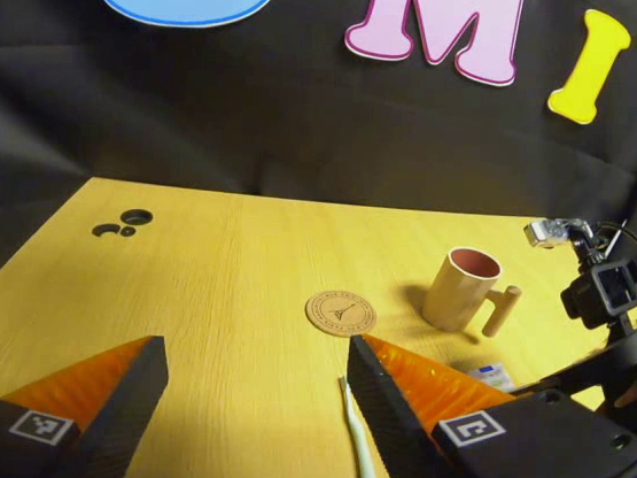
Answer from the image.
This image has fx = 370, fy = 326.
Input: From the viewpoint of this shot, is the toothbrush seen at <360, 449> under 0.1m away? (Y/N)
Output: N
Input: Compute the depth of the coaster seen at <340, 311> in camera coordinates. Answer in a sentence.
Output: The coaster seen at <340, 311> sits 0.461m from the camera.
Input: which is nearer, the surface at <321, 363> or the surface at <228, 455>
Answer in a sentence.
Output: In the depth comparison of the surface at <321, 363> and the surface at <228, 455>, the closer one is the surface at <228, 455>.
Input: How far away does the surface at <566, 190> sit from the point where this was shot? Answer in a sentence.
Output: The distance from the camera to the surface at <566, 190> is 0.823m.
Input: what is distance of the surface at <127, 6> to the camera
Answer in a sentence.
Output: Seen from the camera, the surface at <127, 6> lies at a depth of 0.368m.
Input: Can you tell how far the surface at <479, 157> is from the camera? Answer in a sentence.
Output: From the lens, the surface at <479, 157> is about 0.706m away.
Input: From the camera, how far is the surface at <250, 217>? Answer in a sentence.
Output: The picture puts the surface at <250, 217> at a depth of 0.633m.
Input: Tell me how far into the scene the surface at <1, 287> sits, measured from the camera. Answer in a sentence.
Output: The camera is separated from the surface at <1, 287> by 0.320m.
